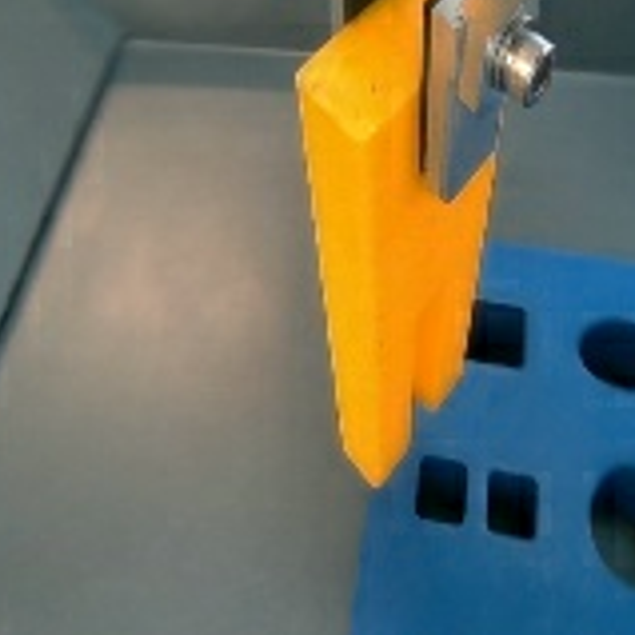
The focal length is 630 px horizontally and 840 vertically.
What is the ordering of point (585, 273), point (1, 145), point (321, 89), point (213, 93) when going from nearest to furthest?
point (321, 89) → point (585, 273) → point (1, 145) → point (213, 93)

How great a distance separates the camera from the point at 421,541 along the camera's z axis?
0.29 m

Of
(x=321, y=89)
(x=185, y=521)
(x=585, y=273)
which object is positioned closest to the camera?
(x=321, y=89)

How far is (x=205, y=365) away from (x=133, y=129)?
0.17 meters

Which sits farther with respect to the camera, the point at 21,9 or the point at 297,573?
the point at 21,9

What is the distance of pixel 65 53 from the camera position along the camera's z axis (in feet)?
1.59

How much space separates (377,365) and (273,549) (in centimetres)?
18.0

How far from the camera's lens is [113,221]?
17.57 inches

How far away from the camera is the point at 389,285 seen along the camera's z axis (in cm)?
16.5

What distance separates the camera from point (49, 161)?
0.46 m

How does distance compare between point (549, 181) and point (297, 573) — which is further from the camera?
point (549, 181)

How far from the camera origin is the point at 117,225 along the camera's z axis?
1.457ft

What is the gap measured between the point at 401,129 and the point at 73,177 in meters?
0.39

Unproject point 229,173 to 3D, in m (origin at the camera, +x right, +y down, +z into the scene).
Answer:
(-0.063, -0.078, 0.452)

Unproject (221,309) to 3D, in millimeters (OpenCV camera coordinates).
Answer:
(-60, -5, 407)

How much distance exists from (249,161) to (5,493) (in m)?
0.22

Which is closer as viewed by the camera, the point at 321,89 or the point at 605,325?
the point at 321,89

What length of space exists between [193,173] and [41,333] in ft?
0.42

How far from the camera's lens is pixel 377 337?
6.95 inches

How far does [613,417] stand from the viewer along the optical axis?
0.966ft

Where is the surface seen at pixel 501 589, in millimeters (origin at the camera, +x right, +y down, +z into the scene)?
(80, 89, 272)

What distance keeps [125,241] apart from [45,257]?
54 millimetres

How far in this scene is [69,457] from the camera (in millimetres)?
380
